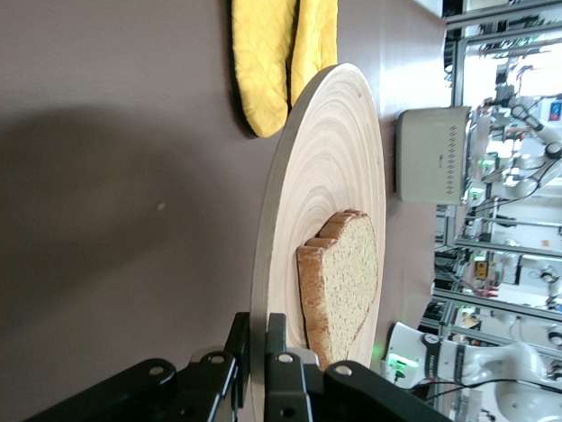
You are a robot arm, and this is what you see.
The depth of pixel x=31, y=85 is 23.3 cm.
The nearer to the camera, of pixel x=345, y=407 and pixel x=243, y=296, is pixel x=345, y=407.
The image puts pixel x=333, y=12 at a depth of 53.8 cm.
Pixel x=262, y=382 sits 14.7 cm from the camera.
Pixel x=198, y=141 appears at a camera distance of 36.1 cm.
